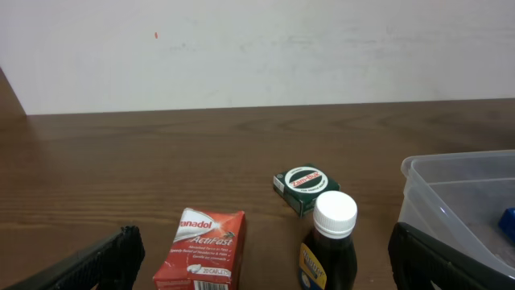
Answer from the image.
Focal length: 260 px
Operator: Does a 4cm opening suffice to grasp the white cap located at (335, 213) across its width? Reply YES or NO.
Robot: YES.
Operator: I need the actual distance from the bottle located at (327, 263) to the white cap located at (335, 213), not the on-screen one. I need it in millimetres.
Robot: About 45mm.
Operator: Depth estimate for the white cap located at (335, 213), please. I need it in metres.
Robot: I'd say 0.181m.
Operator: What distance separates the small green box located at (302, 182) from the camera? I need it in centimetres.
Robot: It's roughly 34.3cm from the lens.
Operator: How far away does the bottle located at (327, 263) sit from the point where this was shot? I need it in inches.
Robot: About 7.8in from the camera.
